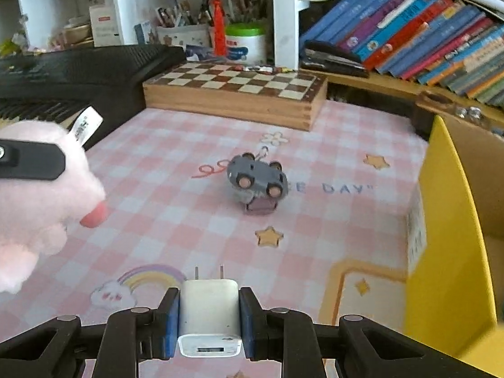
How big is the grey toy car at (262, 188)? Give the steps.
Physical span: about 6.3 cm
Edge pixels: (245, 153), (273, 210)
Apparent span = sqrt((273 - 245)^2 + (210 - 153)^2) = 64 px
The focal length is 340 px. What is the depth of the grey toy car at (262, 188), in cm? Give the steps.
Distance = focal length * physical span / apparent span = 340 * 6.3 / 64 = 33.5 cm
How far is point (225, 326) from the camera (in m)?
0.113
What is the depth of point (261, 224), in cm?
32.4
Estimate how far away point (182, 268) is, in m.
0.287
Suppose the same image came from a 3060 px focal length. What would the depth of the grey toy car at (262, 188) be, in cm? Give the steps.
Distance = focal length * physical span / apparent span = 3060 * 6.3 / 64 = 301.2 cm
